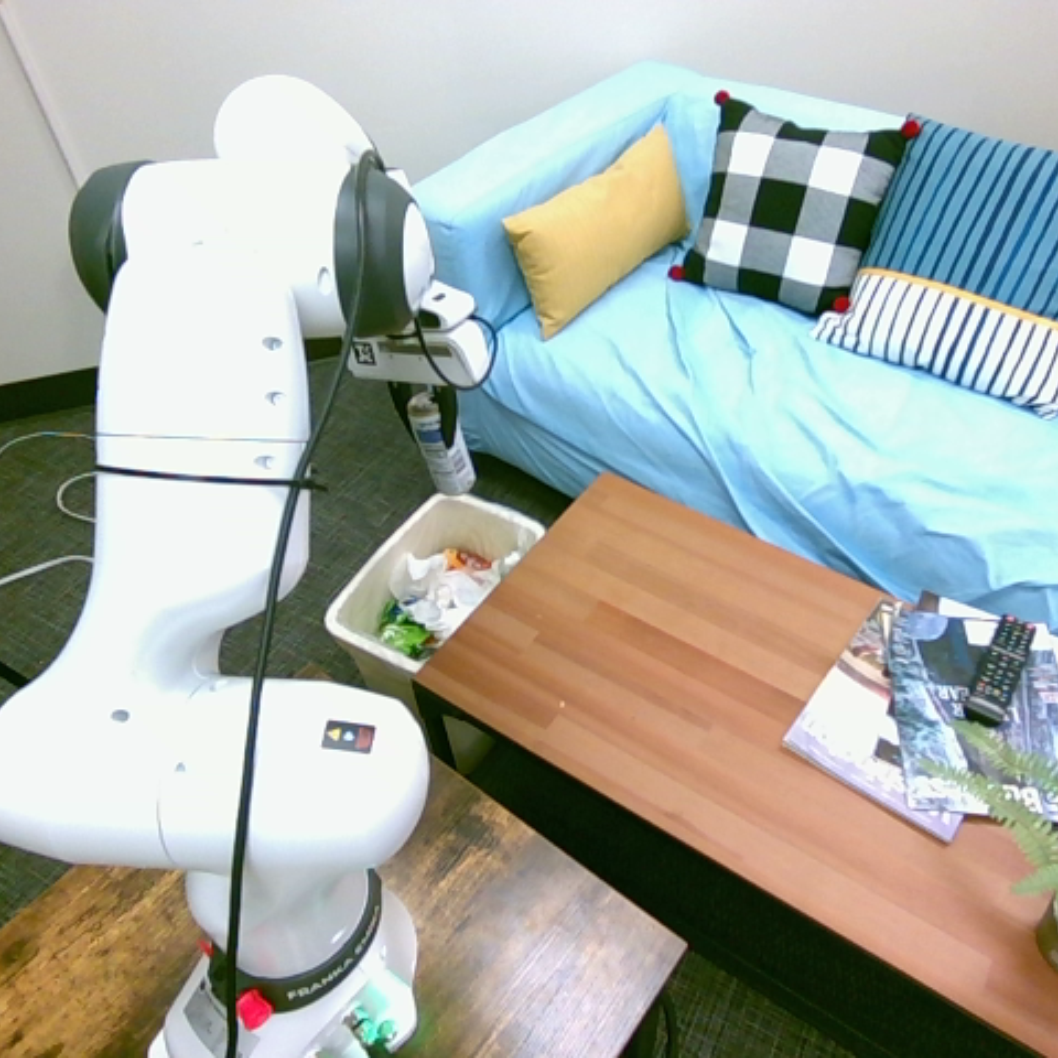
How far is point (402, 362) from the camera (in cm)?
109.4
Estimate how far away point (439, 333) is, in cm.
103.2
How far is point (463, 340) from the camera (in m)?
1.035
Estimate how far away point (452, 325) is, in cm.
102.6
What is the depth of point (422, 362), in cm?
108.0
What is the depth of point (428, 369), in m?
1.082
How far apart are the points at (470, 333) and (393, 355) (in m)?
0.114
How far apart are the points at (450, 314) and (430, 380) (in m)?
0.104
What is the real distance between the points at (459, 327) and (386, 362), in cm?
12.4
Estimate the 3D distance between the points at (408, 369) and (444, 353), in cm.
6.3
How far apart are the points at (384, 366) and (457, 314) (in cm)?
14.2
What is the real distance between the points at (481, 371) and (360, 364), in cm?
17.4
